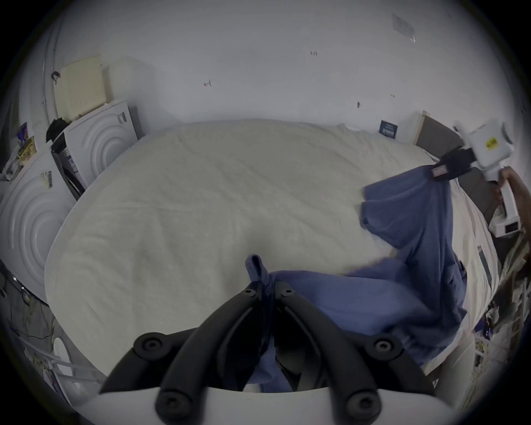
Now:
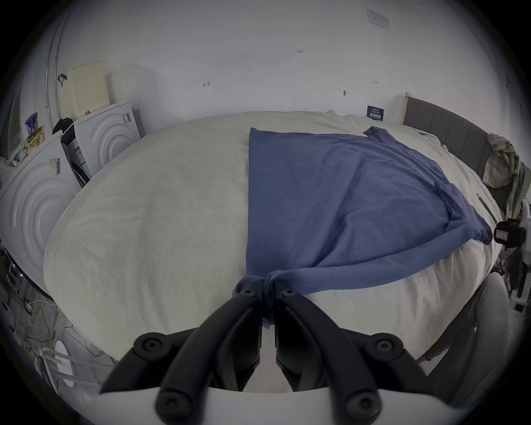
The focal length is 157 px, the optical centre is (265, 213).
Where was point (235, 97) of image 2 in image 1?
[238, 100]
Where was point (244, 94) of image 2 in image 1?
[248, 98]
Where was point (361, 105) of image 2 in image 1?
[374, 119]
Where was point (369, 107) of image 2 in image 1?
[383, 122]
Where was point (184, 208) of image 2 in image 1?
[170, 290]
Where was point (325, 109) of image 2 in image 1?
[335, 121]
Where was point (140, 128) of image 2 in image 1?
[137, 127]
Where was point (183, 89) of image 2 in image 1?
[183, 88]
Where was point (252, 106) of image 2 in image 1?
[256, 112]
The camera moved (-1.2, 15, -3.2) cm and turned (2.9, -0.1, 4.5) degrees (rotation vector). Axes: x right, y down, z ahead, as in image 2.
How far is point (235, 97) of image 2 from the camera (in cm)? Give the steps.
Match in image 1: (238, 100)
Lens distortion: too large to triangulate
Depth by eye ≈ 88.3 cm
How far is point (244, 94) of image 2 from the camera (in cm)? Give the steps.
Match in image 1: (248, 98)
Lens distortion: too large to triangulate
Depth by eye ≈ 87.0 cm
